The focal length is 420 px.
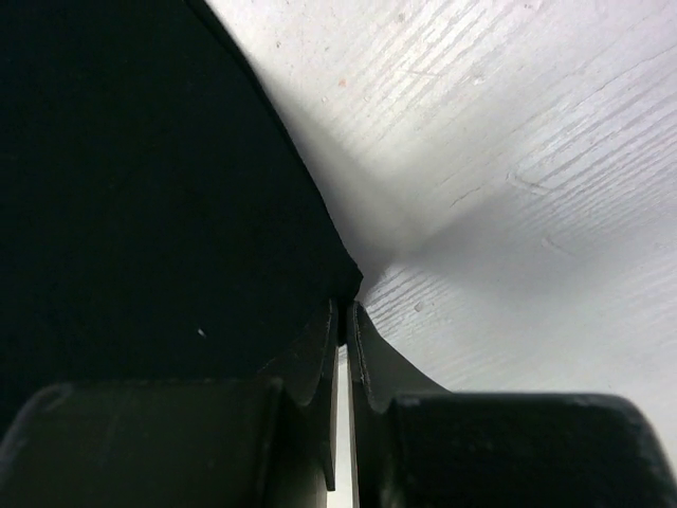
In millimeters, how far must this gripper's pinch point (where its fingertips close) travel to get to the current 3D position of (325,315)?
22

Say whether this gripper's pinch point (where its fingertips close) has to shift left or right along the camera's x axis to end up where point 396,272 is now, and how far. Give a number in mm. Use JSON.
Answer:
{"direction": "right", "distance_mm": 21}

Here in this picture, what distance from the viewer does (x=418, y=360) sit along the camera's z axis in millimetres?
180

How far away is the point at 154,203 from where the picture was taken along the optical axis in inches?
7.49

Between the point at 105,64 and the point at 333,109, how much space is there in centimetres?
10.0

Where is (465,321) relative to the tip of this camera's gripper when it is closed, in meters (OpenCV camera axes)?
(0.049, 0.006, 0.016)

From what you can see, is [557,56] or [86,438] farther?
[557,56]

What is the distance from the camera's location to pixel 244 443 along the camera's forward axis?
35 millimetres

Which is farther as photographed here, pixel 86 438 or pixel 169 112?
pixel 169 112

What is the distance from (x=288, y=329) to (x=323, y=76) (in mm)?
108

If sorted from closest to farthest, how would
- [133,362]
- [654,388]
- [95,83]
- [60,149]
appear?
[654,388]
[95,83]
[60,149]
[133,362]

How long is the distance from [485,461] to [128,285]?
0.225m

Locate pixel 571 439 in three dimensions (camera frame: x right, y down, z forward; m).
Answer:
(0.017, 0.014, 0.032)

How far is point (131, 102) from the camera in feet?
0.568

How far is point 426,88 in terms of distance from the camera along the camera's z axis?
0.451 ft

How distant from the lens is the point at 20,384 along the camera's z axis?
29.3cm

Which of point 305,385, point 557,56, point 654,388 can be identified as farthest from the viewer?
point 654,388

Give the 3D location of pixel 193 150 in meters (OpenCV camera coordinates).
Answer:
(-0.064, -0.046, 0.172)

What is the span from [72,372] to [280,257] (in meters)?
0.190

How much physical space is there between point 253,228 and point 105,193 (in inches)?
3.21

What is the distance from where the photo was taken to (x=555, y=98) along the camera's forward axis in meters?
0.126

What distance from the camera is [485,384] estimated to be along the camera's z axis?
174mm

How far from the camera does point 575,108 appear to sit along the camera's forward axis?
0.126 metres

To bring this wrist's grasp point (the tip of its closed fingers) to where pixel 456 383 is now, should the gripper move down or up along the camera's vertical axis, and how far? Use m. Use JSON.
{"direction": "down", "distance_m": 0.035}

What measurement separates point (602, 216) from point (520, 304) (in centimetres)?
4.1

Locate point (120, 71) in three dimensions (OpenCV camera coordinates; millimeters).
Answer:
(-93, -78, 169)
